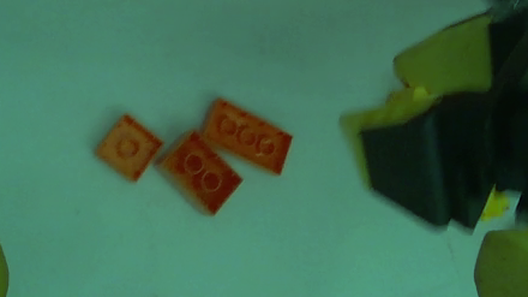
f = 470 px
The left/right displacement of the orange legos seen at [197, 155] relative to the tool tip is 2.5 centimetres to the left.
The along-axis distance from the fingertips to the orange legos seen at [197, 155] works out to 18.3 centimetres.
